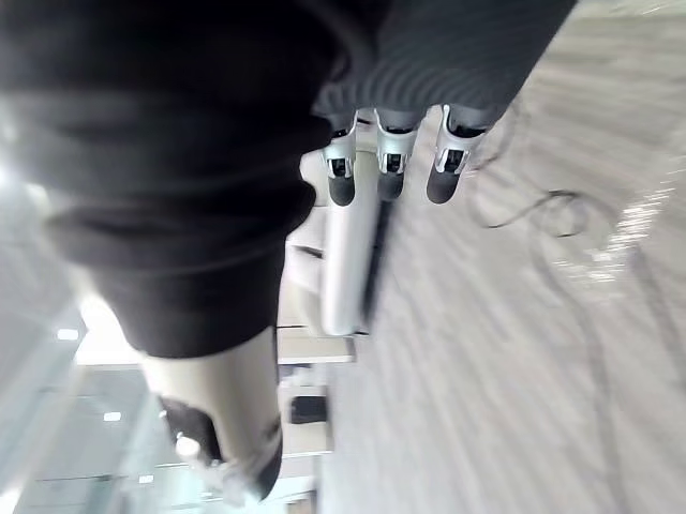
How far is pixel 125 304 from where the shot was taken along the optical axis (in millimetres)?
70

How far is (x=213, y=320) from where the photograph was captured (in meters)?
0.074

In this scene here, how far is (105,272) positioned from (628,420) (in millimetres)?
382

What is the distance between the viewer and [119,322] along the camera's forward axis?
0.244 ft

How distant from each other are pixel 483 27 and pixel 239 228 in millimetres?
60

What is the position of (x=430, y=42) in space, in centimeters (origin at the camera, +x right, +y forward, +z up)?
(1.9, 6.2, 4.4)

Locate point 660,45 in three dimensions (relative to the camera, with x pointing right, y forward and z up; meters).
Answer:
(0.246, 0.234, 0.169)

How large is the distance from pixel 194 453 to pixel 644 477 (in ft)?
1.136

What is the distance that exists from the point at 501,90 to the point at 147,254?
0.089 meters

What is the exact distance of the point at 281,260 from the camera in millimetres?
79

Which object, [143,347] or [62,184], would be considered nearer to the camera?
[62,184]

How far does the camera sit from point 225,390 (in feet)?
0.280

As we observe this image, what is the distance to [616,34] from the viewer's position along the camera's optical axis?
26.8cm

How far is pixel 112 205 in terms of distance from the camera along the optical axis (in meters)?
0.056

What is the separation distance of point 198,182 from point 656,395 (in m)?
0.352

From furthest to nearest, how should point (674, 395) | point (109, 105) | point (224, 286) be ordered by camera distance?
point (674, 395) → point (224, 286) → point (109, 105)

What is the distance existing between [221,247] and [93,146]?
0.083 ft

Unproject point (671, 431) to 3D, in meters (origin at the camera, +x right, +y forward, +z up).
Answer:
(0.252, 0.234, -0.121)

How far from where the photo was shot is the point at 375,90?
0.071m

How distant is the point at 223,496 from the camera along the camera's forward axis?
125 mm

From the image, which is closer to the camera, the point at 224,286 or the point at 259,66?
the point at 259,66

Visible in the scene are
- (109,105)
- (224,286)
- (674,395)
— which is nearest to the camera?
(109,105)

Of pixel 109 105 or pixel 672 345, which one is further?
pixel 672 345
